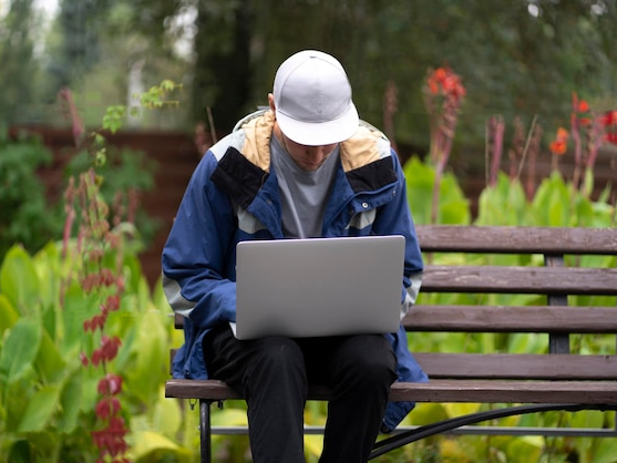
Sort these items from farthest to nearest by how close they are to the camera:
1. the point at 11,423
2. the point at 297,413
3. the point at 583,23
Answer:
the point at 583,23
the point at 11,423
the point at 297,413

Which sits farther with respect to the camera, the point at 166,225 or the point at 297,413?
the point at 166,225

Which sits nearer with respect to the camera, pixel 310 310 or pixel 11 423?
pixel 310 310

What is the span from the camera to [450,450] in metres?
6.98

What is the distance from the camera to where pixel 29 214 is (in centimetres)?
1121

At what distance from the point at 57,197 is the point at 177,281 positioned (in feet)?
22.2

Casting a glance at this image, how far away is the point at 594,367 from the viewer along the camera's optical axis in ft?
19.9

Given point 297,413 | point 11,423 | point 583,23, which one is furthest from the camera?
point 583,23

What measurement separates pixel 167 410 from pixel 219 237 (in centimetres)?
159

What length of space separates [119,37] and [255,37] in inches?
39.5

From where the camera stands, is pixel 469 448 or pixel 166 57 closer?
pixel 469 448

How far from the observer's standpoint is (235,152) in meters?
5.27

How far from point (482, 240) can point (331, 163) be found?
3.70 feet

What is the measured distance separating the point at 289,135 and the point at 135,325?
2081mm

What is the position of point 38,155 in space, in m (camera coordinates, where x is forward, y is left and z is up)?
(11.66, 1.62, 0.45)

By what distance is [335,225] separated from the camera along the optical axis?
5.37 m

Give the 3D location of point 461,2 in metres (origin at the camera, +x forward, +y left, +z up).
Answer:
(12.10, -0.95, 1.42)

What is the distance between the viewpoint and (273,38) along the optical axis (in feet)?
41.2

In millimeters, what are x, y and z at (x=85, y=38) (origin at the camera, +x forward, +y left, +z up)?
(13784, 1574, 1366)

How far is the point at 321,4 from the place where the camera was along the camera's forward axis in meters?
12.1

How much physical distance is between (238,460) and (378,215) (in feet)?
5.68

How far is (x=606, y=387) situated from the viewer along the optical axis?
5.25 meters

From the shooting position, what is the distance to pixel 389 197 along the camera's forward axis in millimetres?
5407
